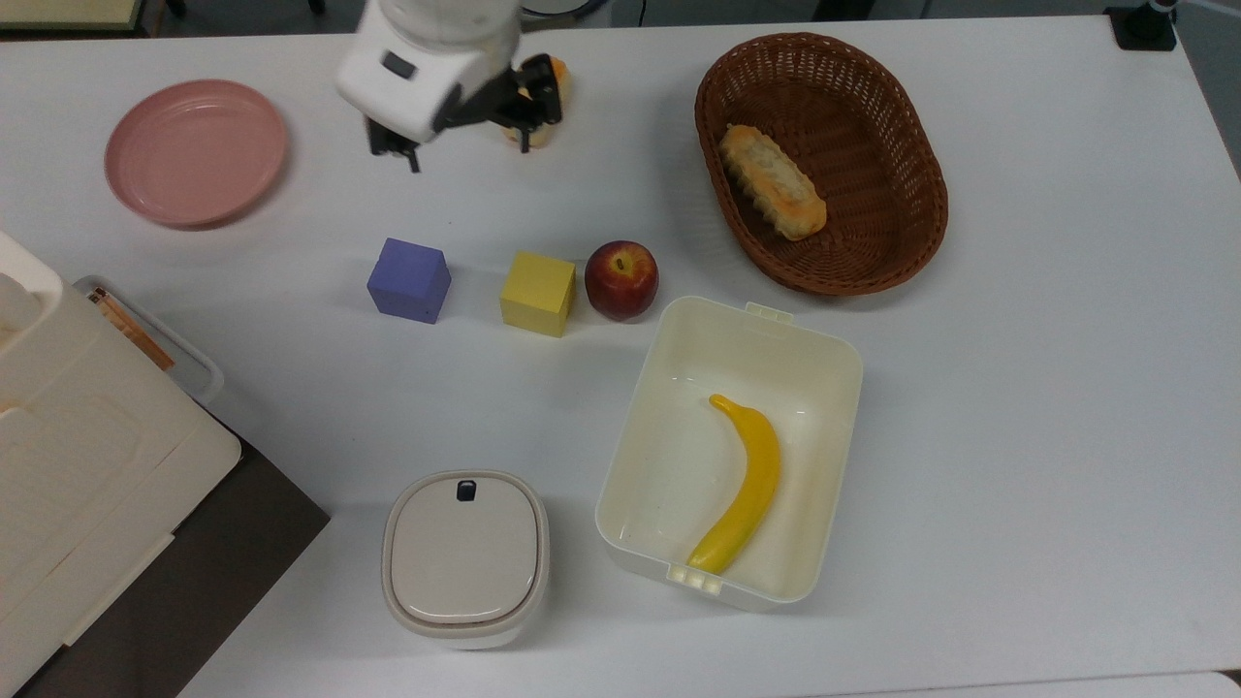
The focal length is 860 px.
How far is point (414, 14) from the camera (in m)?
0.496
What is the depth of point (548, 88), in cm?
64.5
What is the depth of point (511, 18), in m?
0.529
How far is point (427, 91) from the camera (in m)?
0.522
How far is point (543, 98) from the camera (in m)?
0.658
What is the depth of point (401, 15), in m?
0.502
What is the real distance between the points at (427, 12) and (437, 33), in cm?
1.6
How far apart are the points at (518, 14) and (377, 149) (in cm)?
18.9
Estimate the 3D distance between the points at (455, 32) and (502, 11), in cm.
3.2
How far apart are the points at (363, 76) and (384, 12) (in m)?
0.040
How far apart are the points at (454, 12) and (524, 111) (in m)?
0.205
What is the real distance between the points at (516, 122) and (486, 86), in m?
0.093
